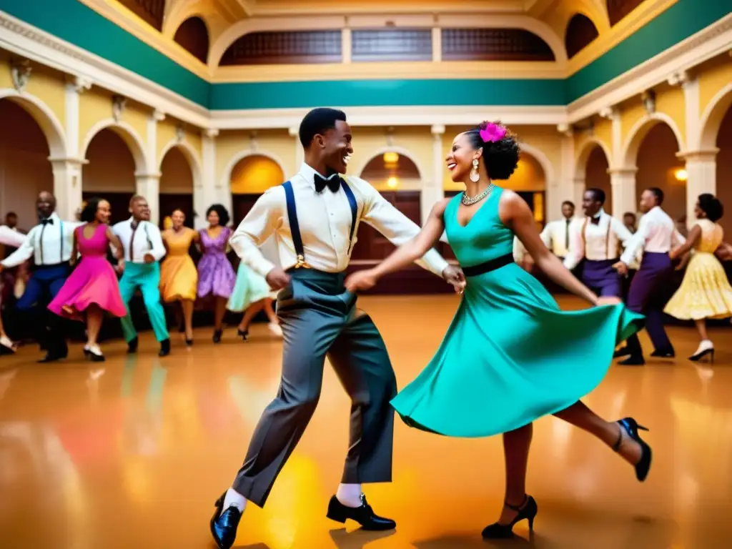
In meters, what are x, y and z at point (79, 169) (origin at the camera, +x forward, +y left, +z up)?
(10.20, 4.22, 1.54)

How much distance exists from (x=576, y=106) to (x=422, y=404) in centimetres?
1343

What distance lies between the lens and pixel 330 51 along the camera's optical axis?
1538cm

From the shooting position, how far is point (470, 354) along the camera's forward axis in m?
2.53

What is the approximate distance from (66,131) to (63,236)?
121 inches

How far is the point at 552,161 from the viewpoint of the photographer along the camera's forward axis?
15914 millimetres

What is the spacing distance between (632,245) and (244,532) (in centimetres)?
466

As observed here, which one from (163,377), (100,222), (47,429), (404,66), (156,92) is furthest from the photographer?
(404,66)

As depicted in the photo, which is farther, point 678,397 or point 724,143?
point 724,143

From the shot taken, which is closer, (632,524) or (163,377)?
(632,524)

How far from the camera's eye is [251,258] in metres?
2.64

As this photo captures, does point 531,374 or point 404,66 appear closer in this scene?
point 531,374

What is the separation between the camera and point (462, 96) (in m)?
15.3

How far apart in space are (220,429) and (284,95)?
40.0 feet

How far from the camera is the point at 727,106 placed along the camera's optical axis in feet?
31.2

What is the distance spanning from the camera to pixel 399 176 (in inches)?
661

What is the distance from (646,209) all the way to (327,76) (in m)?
10.1

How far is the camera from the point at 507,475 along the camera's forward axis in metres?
2.58

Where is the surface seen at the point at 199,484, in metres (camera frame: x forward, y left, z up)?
(3.18, 0.77, -0.96)

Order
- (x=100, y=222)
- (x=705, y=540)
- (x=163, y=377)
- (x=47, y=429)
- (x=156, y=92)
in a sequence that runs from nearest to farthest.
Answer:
(x=705, y=540) < (x=47, y=429) < (x=163, y=377) < (x=100, y=222) < (x=156, y=92)

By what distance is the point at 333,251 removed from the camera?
8.50 ft

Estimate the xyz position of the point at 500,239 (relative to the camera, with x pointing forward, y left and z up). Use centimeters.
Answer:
(258, -50, 13)

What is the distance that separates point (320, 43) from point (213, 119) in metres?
2.93
